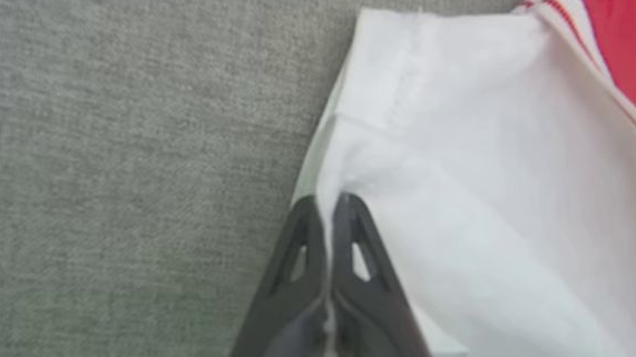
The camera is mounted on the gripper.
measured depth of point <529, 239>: 0.13 meters
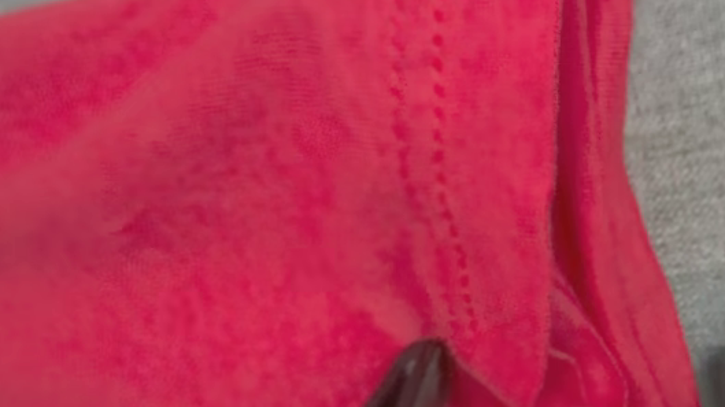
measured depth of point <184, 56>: 0.11 meters
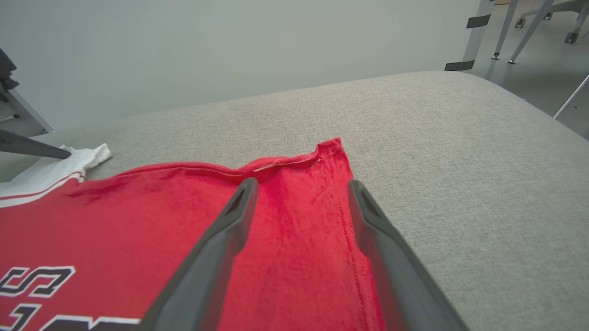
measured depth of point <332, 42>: 0.50 meters
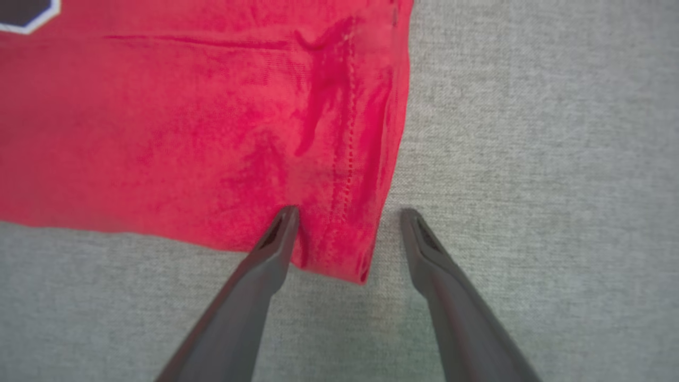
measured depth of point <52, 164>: 0.10 meters
